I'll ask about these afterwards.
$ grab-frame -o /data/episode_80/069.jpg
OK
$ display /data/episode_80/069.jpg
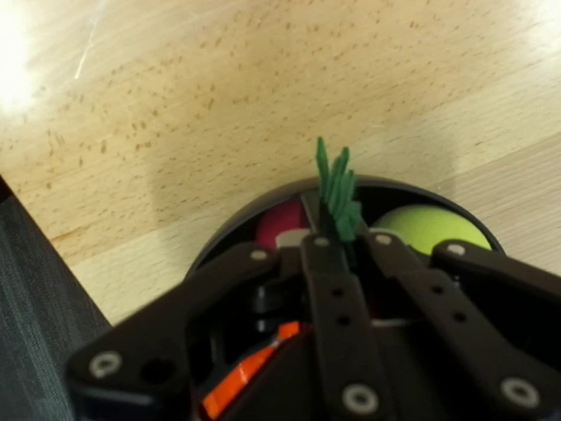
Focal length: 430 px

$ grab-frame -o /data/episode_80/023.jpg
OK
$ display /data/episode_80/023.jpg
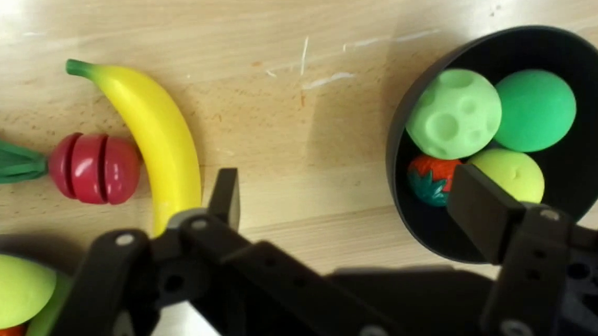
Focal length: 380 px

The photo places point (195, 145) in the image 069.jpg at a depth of 235 millimetres.
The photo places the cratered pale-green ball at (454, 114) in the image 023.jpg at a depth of 260 millimetres.
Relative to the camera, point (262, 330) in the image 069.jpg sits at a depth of 119 millimetres.
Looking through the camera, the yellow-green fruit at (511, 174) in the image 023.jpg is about 287 millimetres away.
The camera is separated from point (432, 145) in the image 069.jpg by 241 millimetres.
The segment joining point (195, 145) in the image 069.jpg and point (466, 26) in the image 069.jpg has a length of 153 millimetres.
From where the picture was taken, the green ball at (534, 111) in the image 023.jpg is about 271 millimetres away.
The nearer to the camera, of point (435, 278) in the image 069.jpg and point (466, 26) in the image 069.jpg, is point (435, 278) in the image 069.jpg.
